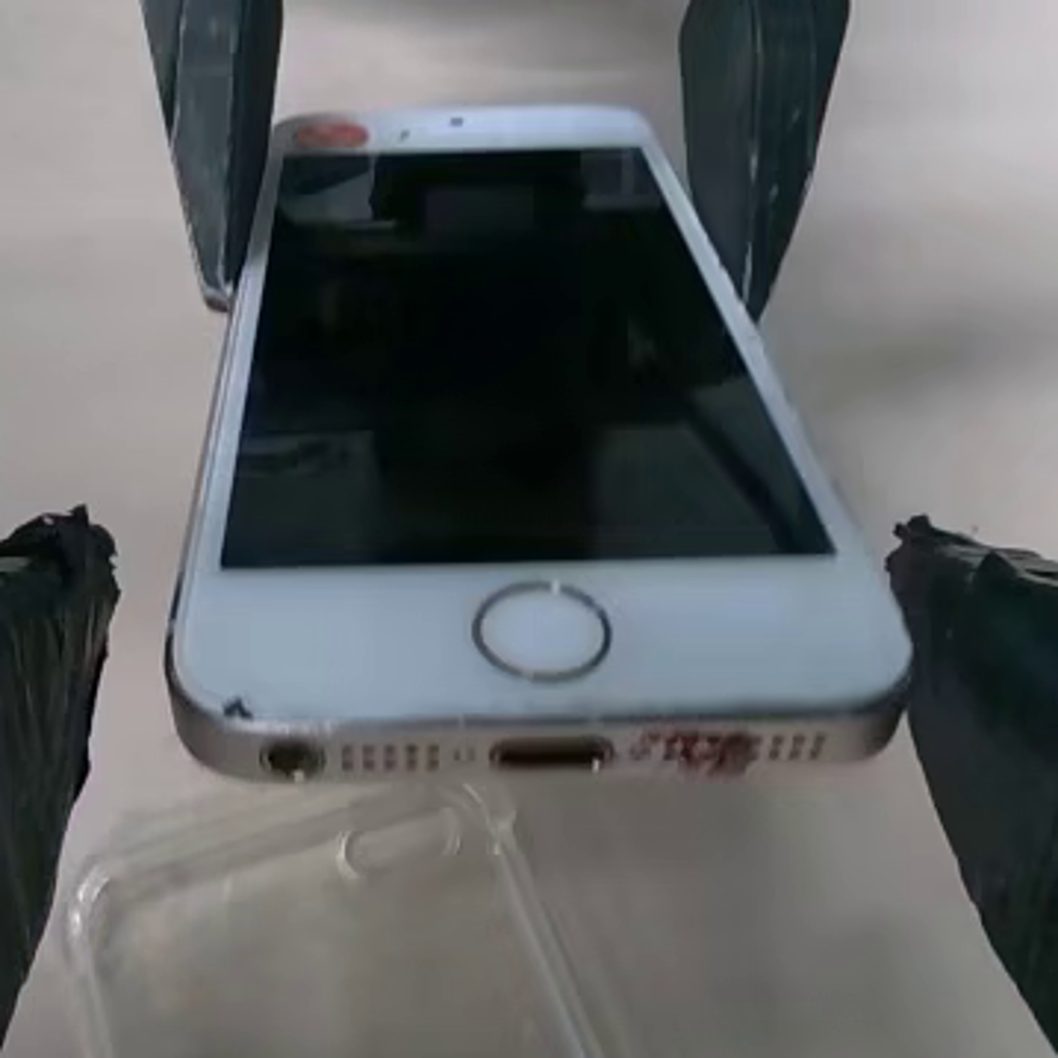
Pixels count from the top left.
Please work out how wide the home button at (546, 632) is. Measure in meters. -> 0.011 meters
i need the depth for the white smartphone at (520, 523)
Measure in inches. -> 4.2 inches
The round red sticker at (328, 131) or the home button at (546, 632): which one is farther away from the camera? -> the round red sticker
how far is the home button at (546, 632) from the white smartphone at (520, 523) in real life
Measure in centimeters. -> 1.4 centimeters
